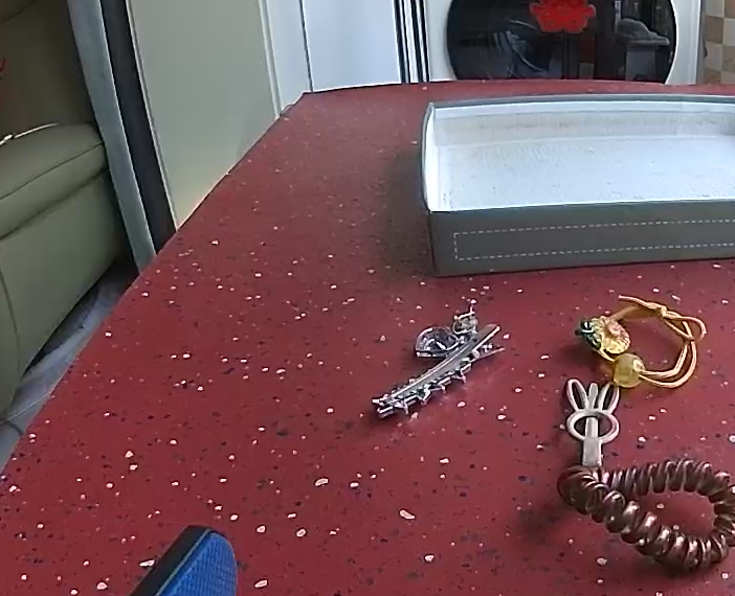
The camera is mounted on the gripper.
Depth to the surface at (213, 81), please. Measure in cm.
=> 112.8 centimeters
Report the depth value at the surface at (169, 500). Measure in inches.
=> 9.2 inches
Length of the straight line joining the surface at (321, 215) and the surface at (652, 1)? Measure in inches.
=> 44.9 inches
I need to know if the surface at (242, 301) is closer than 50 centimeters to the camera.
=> yes
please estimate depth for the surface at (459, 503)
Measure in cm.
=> 20.9 centimeters
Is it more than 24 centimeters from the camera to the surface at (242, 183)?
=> yes
